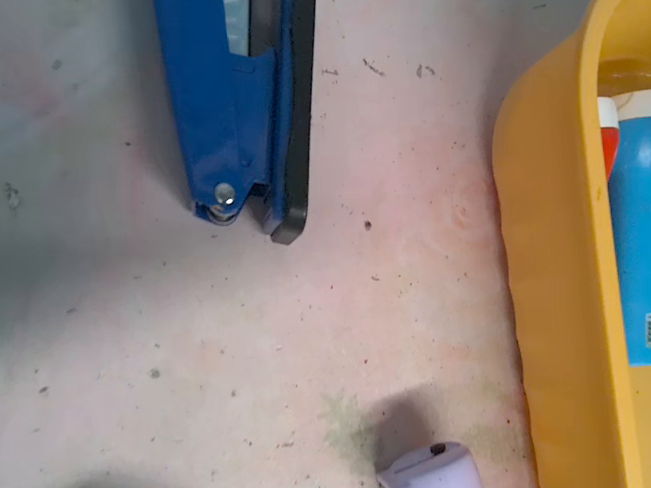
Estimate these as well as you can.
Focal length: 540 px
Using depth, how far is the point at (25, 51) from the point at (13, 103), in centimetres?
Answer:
1.5 cm
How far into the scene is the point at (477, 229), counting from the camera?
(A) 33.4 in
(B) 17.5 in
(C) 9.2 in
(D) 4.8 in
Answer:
(C) 9.2 in
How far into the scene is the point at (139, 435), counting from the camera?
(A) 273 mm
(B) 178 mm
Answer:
(B) 178 mm
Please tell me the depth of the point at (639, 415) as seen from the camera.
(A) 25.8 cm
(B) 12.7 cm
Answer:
(A) 25.8 cm
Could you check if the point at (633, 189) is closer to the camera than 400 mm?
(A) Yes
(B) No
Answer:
(A) Yes
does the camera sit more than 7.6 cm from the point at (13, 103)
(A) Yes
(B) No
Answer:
(A) Yes
